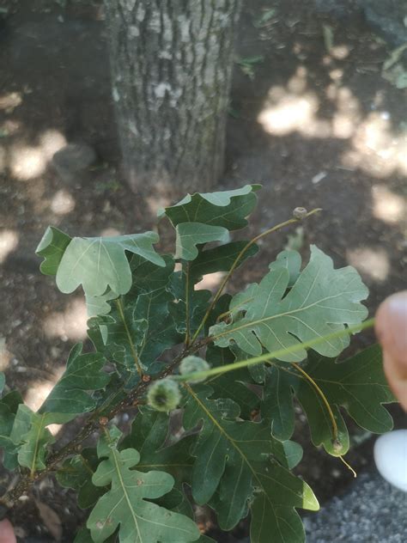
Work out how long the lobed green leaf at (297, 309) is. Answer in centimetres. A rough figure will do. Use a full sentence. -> The length of the lobed green leaf at (297, 309) is about 8 centimeters.
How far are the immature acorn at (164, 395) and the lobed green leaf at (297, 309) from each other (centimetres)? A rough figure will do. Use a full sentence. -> The distance separating the immature acorn at (164, 395) and the lobed green leaf at (297, 309) is roughly 10 centimeters.
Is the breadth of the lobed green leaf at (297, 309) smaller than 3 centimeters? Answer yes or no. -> no
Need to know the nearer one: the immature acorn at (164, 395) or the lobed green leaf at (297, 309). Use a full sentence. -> When the immature acorn at (164, 395) and the lobed green leaf at (297, 309) are compared by distance to the camera, the closer is the immature acorn.
